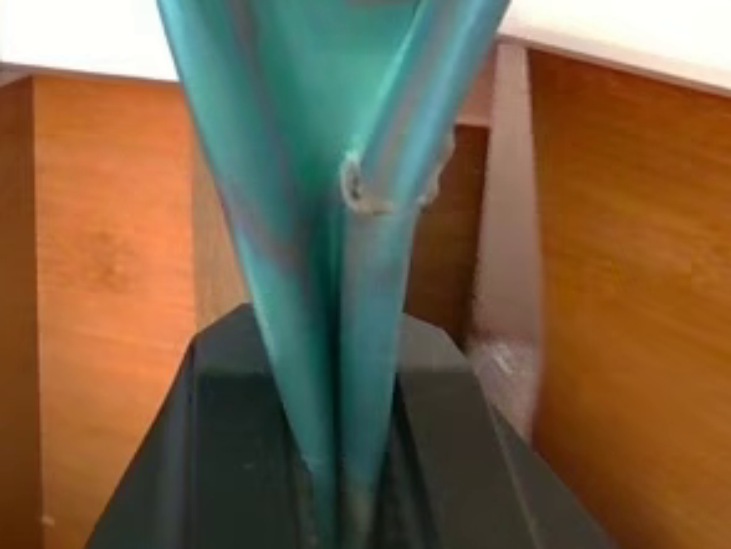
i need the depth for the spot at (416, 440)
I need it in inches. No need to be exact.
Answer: It's roughly 3in from the lens.
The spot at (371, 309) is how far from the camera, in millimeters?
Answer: Close to 65mm.
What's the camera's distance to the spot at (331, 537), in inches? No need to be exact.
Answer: I'd say 3in.
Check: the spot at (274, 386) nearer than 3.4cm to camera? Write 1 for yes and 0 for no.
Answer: 0
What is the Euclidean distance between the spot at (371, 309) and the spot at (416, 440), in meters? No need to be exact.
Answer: Close to 0.01m.
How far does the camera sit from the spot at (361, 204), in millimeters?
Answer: I'd say 64mm.
